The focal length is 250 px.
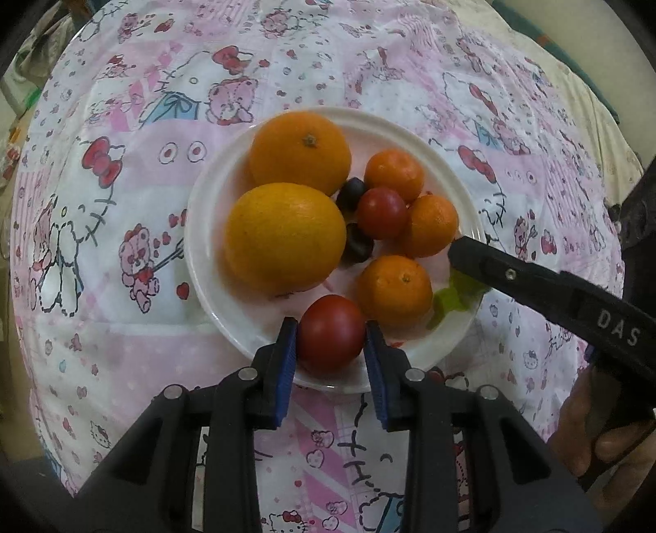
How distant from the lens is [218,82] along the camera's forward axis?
0.166 meters

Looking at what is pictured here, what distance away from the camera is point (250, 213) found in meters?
0.101

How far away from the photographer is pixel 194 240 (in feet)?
0.400

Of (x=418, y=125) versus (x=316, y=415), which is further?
(x=418, y=125)

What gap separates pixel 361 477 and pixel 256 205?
171mm

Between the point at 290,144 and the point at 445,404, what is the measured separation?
13.4 cm

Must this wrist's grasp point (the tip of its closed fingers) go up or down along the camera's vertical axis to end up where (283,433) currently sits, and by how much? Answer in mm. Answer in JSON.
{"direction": "down", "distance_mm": 67}

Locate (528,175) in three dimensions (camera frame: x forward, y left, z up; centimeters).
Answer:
(22.1, -24.0, 10.6)

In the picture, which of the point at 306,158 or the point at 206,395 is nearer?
the point at 206,395

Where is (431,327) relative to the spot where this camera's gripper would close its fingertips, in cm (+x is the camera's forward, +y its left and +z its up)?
(1.3, -6.2, -0.5)

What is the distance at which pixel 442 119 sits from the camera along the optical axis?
0.213m

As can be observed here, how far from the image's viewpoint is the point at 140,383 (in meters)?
0.107

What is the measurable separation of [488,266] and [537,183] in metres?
0.232

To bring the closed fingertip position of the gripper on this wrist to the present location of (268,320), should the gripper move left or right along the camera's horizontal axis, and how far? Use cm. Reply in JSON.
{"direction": "left", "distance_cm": 3.3}

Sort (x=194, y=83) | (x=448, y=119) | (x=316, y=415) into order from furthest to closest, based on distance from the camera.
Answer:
(x=448, y=119) → (x=194, y=83) → (x=316, y=415)

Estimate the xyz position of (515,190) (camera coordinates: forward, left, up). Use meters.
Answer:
(0.208, -0.197, 0.077)

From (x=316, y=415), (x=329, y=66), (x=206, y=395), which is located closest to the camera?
(x=206, y=395)

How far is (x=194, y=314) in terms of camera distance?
0.432 ft

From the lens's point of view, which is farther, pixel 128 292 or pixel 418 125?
pixel 418 125

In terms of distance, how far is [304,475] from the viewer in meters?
0.114

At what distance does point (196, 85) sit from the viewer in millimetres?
159

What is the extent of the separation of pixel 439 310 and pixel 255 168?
0.471 ft

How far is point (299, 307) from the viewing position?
0.473 feet

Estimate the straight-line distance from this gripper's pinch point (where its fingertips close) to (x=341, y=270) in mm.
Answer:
42

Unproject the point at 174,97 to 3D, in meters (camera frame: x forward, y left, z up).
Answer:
(0.149, 0.131, 0.140)

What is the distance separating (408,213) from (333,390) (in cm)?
10.8

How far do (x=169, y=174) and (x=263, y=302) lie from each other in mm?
107
